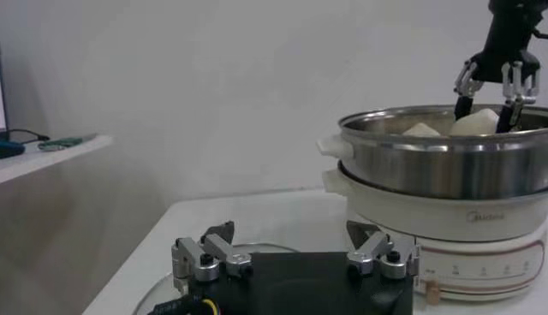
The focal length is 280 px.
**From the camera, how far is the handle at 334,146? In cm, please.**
41.2

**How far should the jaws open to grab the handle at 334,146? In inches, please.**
2.1

